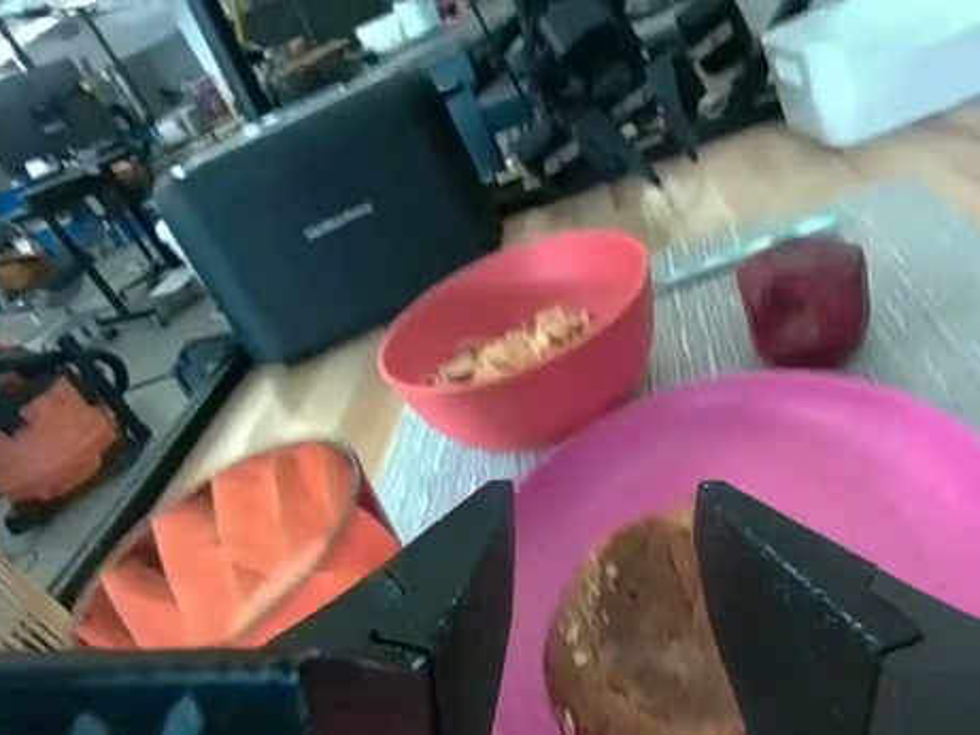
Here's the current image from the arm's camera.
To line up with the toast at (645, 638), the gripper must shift right.
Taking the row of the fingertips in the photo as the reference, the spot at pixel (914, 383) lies above it.
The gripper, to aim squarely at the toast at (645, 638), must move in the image down.
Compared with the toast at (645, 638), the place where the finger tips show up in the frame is higher.
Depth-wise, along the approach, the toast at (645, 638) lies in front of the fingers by 0.09 m.
